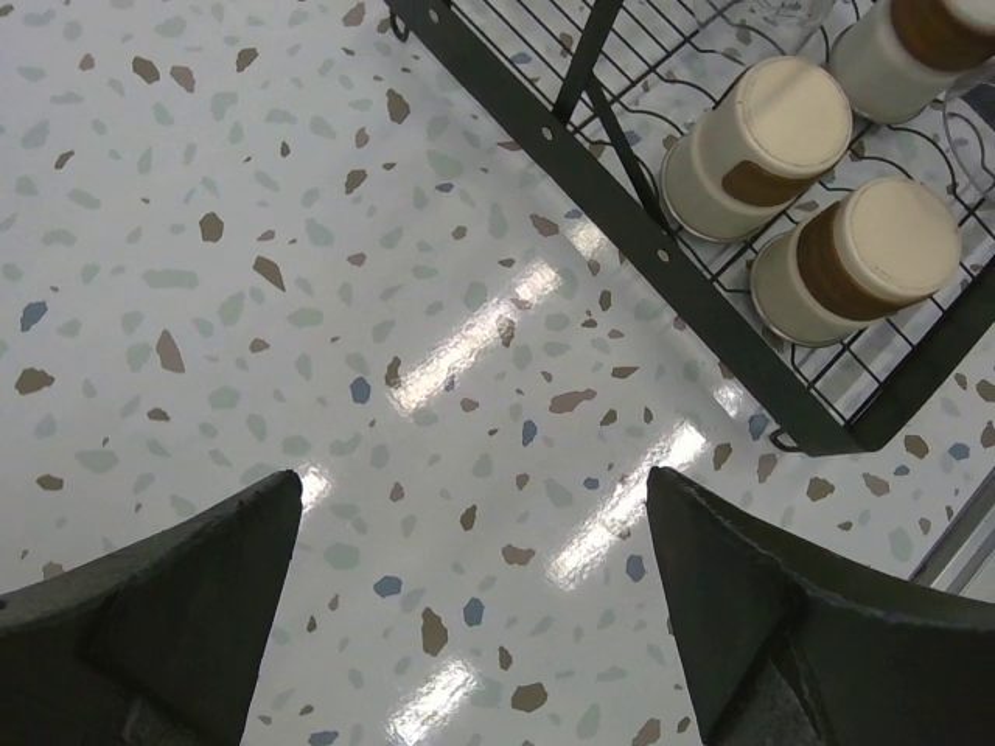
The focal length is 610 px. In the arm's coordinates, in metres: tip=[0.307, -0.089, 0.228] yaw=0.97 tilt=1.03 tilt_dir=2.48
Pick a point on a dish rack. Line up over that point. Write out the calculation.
Dish rack: at (596, 84)
Spot straight below the gripper: (455, 485)
Offset right in the image ~ 0.065 m
Offset up in the image ~ 0.192 m
Image right, in the arm's axes = (cos(yaw), sin(yaw)) = (cos(0.97), sin(0.97)) = (0.565, 0.825)
Image up, in the arm's axes = (-sin(yaw), cos(yaw)) = (-0.825, 0.565)
Move = offset right * image right + offset up * image up = 0.065 * (0.565, 0.825) + 0.192 * (-0.825, 0.565) = (-0.122, 0.162) m
Target = tip + move = (0.307, -0.089) + (-0.122, 0.162) = (0.185, 0.073) m
Distance to move = sqrt((-0.122)**2 + 0.162**2) = 0.203 m
Lined up before moving (within 0.02 m)? 0.203 >= 0.02, so no
